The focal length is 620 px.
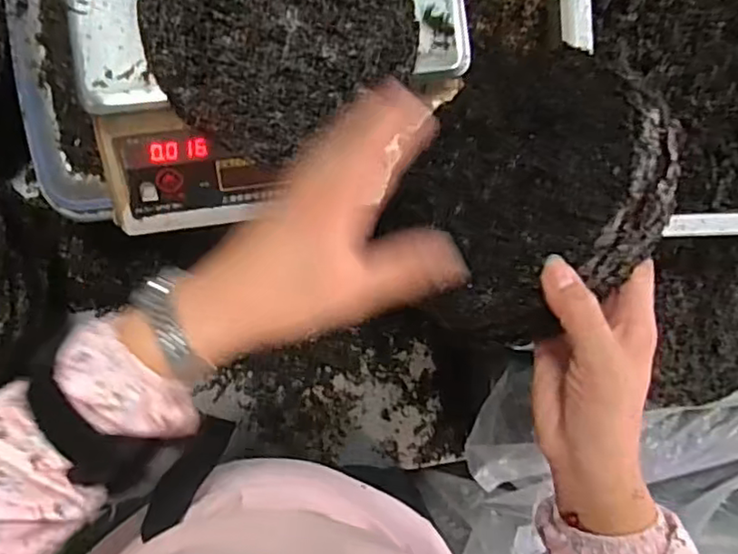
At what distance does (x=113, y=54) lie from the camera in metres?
0.485

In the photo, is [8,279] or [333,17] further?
[8,279]

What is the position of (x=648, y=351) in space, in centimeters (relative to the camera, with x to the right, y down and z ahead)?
(15.7, 4.2, 36.6)

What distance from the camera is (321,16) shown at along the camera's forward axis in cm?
48.3

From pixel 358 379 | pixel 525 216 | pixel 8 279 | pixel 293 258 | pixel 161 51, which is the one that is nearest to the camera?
pixel 293 258

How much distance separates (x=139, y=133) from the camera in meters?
0.524

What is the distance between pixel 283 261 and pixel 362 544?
164mm

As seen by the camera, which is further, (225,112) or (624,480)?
(225,112)

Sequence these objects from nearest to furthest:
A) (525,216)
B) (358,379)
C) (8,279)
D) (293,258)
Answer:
(293,258)
(525,216)
(8,279)
(358,379)

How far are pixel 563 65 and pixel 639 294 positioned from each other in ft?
0.519

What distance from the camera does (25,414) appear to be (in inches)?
11.96

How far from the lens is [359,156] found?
34.7cm

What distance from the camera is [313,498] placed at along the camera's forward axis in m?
0.462

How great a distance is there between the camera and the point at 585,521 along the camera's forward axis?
37.1 centimetres

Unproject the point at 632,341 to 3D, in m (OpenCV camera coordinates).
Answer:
(0.147, 0.036, 0.365)

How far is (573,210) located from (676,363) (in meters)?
0.374

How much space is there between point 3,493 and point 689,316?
2.060ft

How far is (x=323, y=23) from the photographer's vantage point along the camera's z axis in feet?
1.587

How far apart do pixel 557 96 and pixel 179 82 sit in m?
0.277

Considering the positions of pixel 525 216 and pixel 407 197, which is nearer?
pixel 525 216

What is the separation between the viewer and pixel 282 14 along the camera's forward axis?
1.566 feet

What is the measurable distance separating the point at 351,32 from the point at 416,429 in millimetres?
508

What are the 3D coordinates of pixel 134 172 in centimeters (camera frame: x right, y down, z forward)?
(-21.1, -9.4, 54.4)
